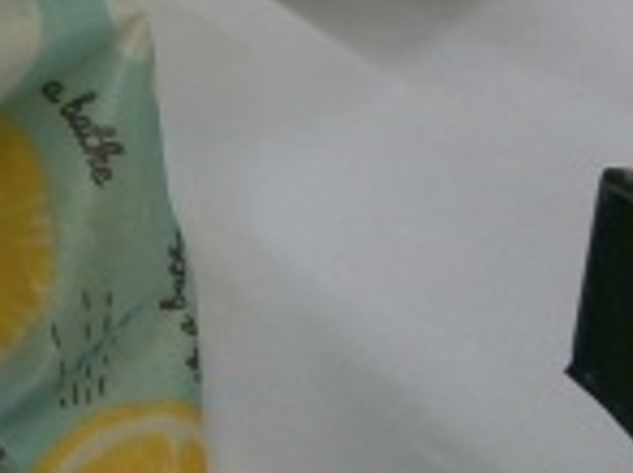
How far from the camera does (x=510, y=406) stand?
0.150 metres

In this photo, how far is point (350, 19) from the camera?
0.188 m

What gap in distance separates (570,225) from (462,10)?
0.165 feet

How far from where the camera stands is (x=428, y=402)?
0.492 feet

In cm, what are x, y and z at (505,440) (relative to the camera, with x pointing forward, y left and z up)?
(14.7, -2.8, -3.0)

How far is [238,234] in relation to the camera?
165 millimetres

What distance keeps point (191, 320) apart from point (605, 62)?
0.304ft

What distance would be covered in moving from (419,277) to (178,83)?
0.199ft

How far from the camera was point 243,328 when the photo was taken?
157mm

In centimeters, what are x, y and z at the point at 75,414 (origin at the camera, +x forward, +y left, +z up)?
(13.7, 3.6, -2.7)

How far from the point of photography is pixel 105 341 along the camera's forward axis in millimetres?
140

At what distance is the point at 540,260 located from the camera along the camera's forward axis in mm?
162

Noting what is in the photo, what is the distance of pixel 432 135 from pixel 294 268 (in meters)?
0.037

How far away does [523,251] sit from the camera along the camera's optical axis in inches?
6.40

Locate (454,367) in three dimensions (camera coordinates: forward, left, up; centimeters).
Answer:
(15.3, -2.1, -2.0)

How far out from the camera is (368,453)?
0.146 meters
